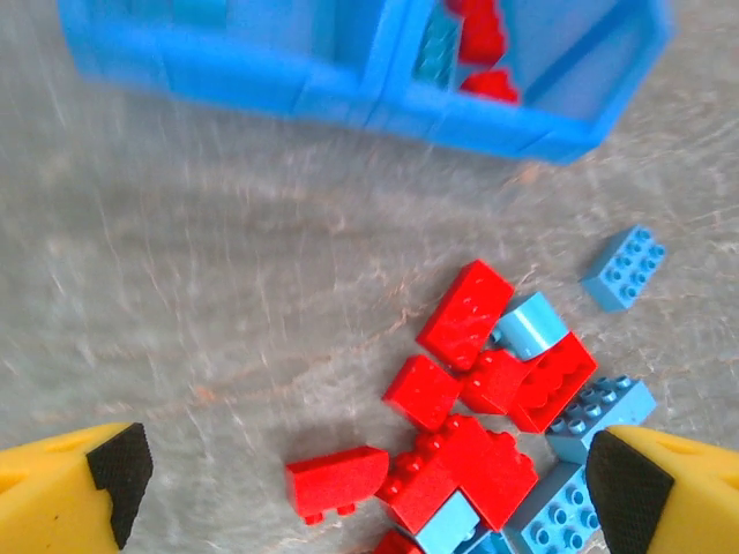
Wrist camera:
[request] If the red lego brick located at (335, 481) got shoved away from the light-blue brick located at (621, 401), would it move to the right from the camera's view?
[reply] no
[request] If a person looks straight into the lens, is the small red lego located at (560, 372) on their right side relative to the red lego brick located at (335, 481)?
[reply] no
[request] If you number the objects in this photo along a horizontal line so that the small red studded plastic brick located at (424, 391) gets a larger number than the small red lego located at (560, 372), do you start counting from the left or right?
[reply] right
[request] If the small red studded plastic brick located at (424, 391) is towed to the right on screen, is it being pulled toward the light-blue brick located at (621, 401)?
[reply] yes
